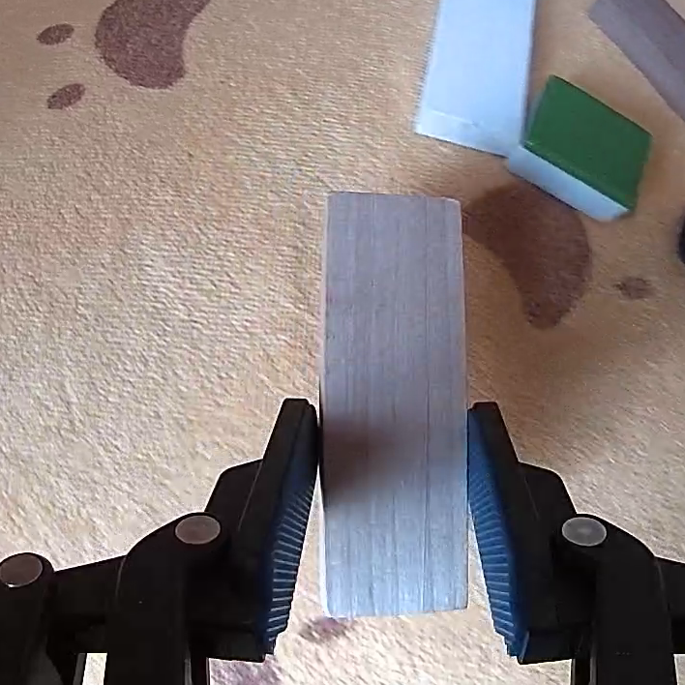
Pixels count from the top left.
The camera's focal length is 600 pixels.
Test: the pale grey block at 393,311 width greater than 1 cm? Return a boolean. True
Depth-wise, which is further back, the pale grey block at 393,311 or the white block at 479,53? white block
Using depth, how far is the pale grey block at 393,311 from the white block at 479,53 (cm)? Round it. Leave out the unit. 10
